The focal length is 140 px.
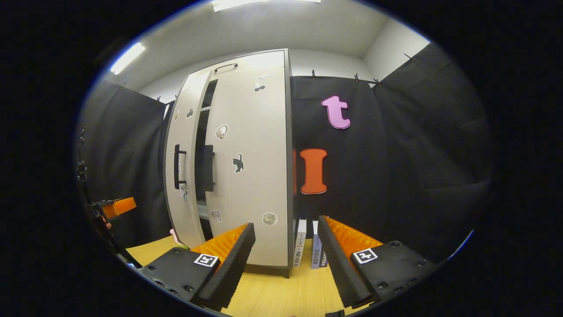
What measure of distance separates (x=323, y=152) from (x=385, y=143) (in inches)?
18.52

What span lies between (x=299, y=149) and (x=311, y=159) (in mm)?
100

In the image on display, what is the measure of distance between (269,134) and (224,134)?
15.7 centimetres

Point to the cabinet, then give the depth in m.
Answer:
(246, 158), 0.417 m

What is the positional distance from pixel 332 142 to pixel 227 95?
662mm

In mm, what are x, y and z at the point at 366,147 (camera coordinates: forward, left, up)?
(809, -555, 110)

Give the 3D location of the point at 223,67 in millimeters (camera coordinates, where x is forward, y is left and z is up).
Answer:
(468, 270, 495)

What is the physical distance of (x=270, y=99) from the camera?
0.421 metres

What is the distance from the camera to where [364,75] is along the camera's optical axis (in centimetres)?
122.0

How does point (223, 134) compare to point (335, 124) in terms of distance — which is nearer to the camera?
point (223, 134)

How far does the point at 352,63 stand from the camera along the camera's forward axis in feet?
4.085

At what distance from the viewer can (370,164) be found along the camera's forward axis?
0.798 metres

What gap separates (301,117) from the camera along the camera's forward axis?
83.9 centimetres

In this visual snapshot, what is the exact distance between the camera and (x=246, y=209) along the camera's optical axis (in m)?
0.408

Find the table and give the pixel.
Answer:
(272, 295)

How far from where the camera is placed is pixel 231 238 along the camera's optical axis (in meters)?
0.108

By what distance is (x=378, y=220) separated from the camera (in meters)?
0.758

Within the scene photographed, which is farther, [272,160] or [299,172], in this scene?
[299,172]
